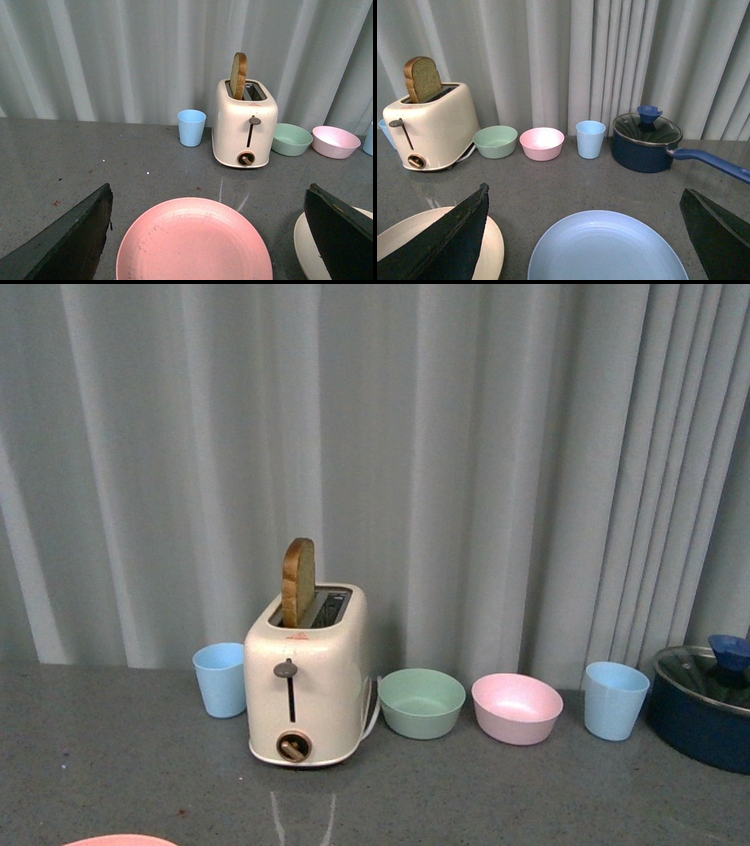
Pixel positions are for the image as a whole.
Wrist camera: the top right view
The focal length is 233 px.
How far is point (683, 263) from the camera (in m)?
0.360
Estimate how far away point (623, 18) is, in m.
0.520
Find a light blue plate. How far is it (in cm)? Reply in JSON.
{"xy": [607, 247], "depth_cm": 37.8}
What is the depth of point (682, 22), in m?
0.528
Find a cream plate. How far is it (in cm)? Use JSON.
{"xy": [495, 247], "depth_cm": 35.2}
